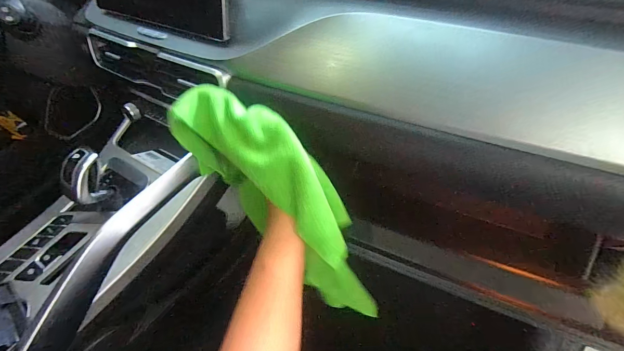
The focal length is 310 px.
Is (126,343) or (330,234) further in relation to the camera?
(126,343)

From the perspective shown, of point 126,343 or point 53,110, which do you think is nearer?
point 126,343

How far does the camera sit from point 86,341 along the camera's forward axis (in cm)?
42.1

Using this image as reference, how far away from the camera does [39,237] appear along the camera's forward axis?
44.1 centimetres

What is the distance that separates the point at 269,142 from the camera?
0.323m

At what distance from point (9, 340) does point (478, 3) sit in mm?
623

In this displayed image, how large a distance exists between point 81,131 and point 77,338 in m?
0.841

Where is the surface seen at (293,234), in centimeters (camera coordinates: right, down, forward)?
(-2.2, 6.6, 34.8)

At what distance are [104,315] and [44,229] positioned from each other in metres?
0.160

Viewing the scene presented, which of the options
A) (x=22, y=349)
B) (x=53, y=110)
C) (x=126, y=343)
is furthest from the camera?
(x=53, y=110)

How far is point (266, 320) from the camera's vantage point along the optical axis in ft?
1.051

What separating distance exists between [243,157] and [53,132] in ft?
3.130

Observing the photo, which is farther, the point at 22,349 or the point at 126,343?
the point at 126,343

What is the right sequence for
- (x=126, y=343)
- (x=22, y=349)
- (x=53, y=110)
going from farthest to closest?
(x=53, y=110) → (x=126, y=343) → (x=22, y=349)

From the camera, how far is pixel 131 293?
0.487 metres

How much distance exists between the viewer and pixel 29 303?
376 mm

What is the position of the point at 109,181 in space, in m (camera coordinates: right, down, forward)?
(-0.335, 0.011, 0.495)

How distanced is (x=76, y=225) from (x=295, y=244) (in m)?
0.358

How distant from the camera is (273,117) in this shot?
0.325 meters

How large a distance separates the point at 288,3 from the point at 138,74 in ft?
0.902

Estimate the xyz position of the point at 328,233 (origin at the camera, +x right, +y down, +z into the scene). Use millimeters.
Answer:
(17, 62, 334)

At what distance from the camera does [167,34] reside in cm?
41.7

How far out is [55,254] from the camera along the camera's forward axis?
0.426m
